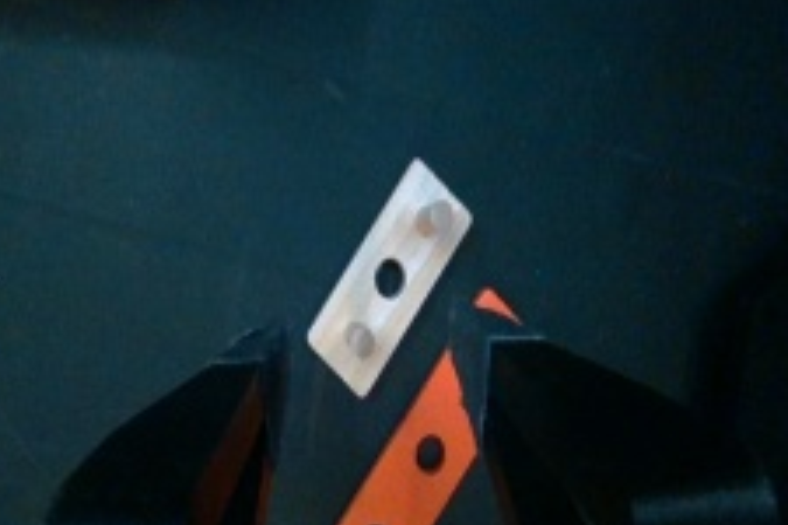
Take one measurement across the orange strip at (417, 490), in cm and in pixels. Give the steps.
True size ≈ 3.1 cm
Endpoints: (377, 466), (443, 506)
Size in the image = √((443 - 377)² + (506 - 466)²) = 77 px
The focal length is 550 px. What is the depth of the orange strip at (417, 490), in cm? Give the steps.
Depth = focal length · true size / size in the image = 550 · 3.1 / 77 = 22.1 cm
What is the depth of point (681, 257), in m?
0.240
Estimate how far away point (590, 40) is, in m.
0.240
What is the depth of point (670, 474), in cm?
7.5
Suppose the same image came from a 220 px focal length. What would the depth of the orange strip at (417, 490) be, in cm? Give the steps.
Depth = focal length · true size / size in the image = 220 · 3.1 / 77 = 8.9 cm
